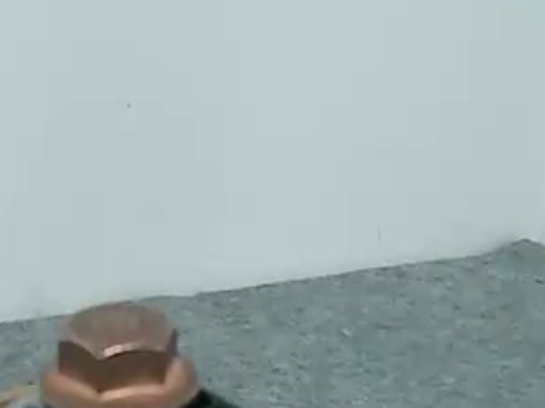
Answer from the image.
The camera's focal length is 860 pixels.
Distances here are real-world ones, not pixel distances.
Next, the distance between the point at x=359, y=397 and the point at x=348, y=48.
~0.224 metres
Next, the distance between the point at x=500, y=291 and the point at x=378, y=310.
~0.114 metres
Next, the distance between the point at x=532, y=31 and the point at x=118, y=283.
~0.358 metres
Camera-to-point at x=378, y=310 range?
~0.603 metres
